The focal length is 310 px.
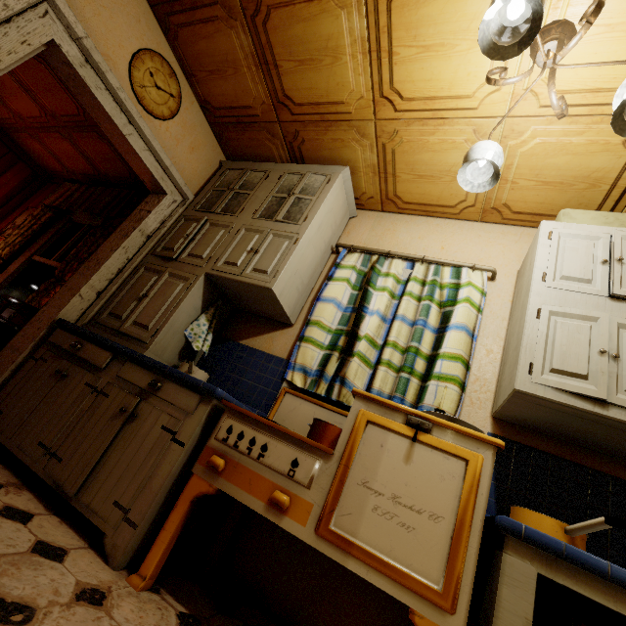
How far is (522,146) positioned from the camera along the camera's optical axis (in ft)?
6.62

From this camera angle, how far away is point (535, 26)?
1.13 m

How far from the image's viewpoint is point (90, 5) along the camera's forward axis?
77.7 inches

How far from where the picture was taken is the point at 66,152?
14.7 ft

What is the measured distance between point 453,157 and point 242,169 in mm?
1857

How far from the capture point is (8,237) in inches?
165

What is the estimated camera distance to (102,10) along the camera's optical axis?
2031 mm

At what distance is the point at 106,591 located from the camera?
1.14m

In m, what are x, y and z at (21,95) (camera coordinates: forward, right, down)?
(3.81, -3.56, -2.65)

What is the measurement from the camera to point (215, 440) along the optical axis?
149 cm

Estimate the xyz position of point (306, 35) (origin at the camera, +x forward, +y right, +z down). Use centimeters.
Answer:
(201, -4, -178)

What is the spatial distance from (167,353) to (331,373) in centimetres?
116

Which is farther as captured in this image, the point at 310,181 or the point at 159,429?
the point at 310,181

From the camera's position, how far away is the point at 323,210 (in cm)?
247

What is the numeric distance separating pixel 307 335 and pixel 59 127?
4476 mm

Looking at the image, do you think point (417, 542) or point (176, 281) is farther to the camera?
point (176, 281)

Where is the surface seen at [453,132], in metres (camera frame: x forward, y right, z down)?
(2.12, 0.95, -1.22)

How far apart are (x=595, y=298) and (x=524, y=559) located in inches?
49.6

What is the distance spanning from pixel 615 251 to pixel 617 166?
0.68 m

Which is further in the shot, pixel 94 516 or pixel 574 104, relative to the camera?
pixel 574 104

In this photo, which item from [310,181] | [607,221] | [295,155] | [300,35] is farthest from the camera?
[295,155]

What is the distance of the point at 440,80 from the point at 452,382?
1.84 meters

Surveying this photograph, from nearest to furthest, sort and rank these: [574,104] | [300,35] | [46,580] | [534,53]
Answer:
[46,580], [534,53], [574,104], [300,35]
